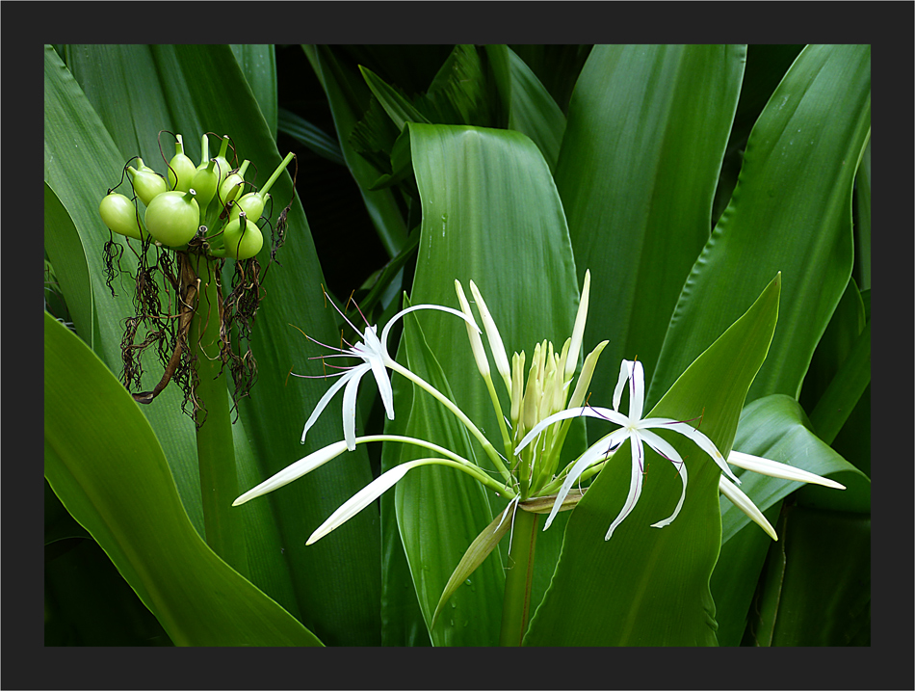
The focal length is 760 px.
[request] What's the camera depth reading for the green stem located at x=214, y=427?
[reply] Its depth is about 0.657 m.
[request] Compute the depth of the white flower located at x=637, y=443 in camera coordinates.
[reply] Somewhere near 0.540 m.
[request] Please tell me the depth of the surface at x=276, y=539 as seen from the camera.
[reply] Looks like 0.864 m.
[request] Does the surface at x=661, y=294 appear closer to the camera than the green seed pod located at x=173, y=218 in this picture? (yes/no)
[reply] no
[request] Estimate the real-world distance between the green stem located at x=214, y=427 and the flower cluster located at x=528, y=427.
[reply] The distance is about 0.274 m.
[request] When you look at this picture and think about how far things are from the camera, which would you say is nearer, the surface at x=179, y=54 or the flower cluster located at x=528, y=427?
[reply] The flower cluster located at x=528, y=427, I think.
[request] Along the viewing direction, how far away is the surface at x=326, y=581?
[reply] Estimated at 0.882 m.
